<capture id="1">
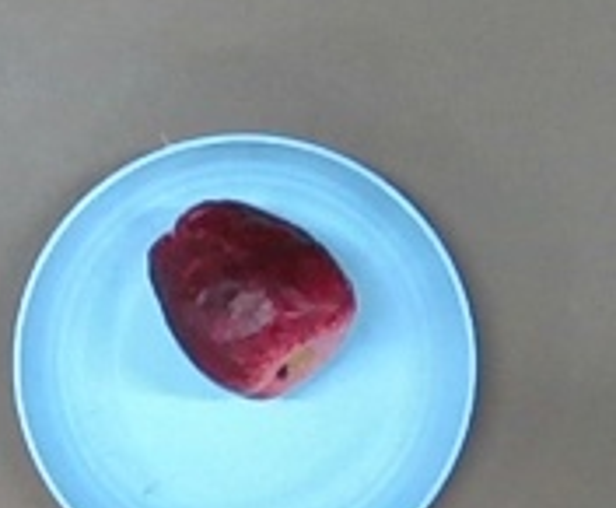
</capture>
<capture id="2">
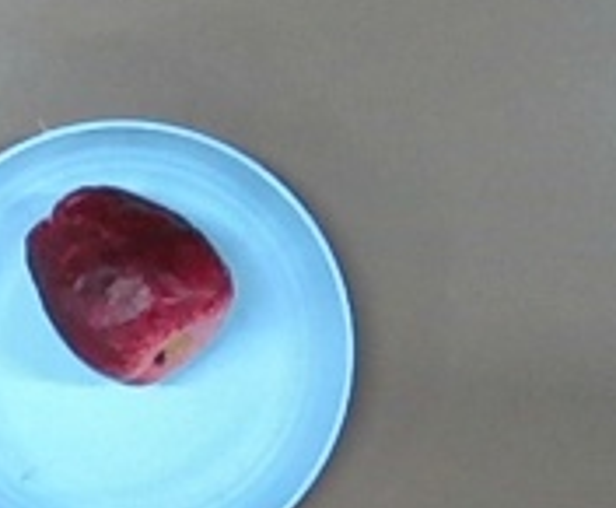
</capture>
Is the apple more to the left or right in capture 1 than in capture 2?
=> right
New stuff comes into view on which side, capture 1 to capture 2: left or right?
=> right
